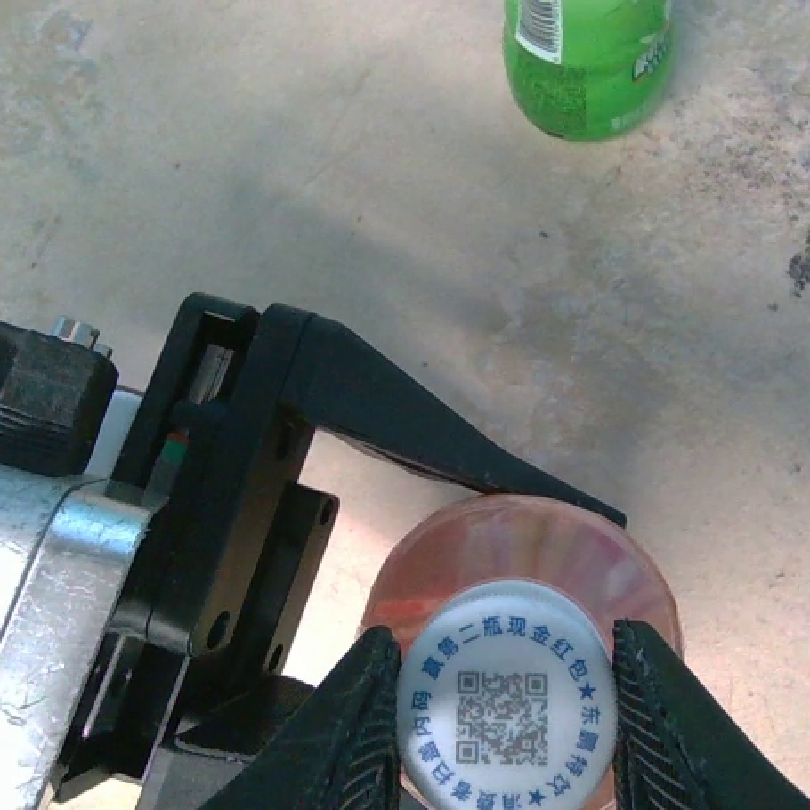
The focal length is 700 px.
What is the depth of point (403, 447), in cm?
14.1
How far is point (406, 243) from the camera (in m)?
0.304
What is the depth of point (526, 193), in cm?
30.1
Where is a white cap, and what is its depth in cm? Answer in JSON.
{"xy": [508, 698], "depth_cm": 9.0}
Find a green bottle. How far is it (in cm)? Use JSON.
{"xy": [588, 61], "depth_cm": 25.0}
